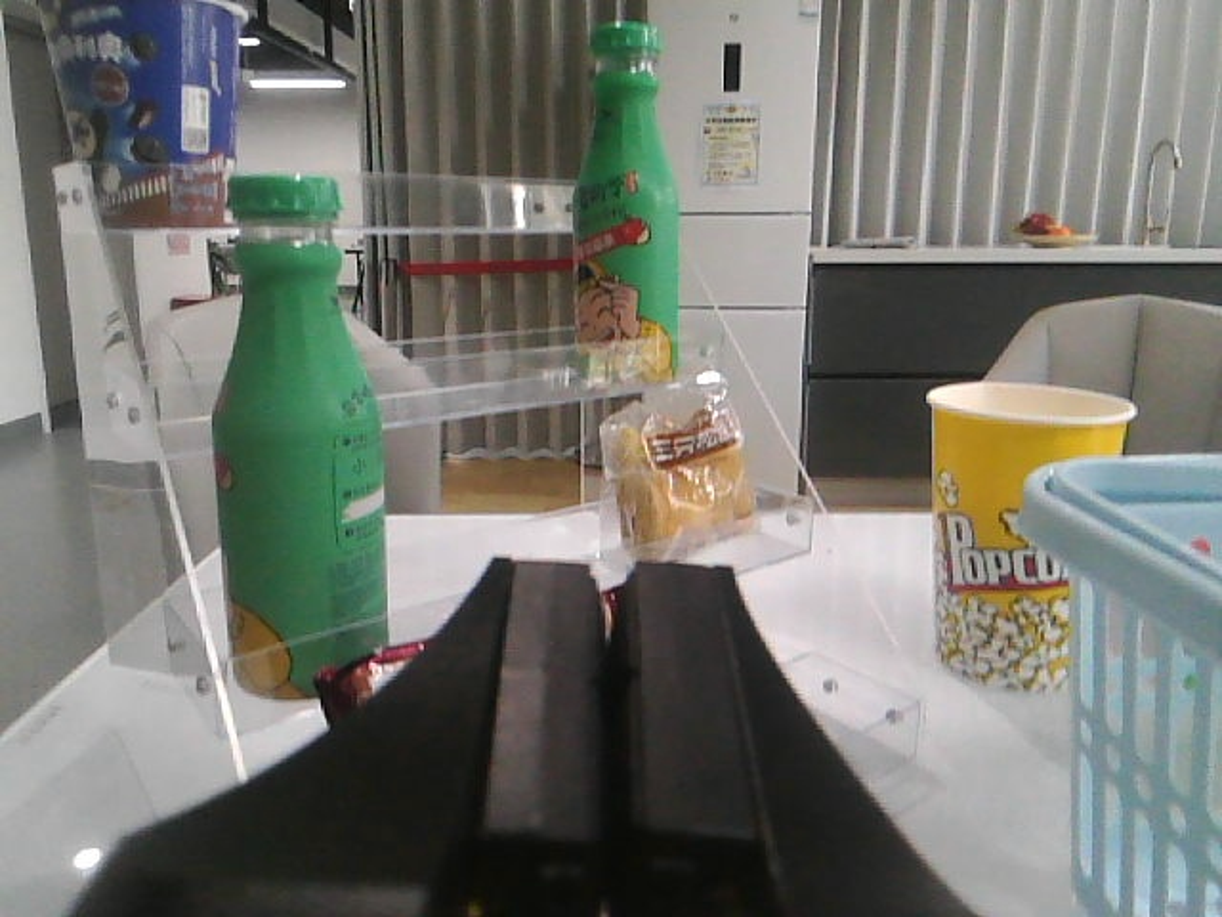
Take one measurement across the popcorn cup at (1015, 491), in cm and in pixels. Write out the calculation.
Real size ≈ 20.0 cm
Endpoints: (984, 682), (1034, 384)
Size in pixels = √((1034 − 984)² + (682 − 384)²) = 302 px
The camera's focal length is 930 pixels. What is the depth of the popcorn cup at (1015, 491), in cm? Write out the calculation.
Depth = focal length × real size / size in pixels = 930 × 20.0 / 302 = 61.6 cm
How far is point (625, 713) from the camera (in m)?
0.086
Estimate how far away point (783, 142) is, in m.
3.261
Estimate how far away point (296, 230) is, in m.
0.357
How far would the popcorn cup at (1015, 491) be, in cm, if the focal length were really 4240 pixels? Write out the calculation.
Depth = focal length × real size / size in pixels = 4240 × 20.0 / 302 = 280.8 cm
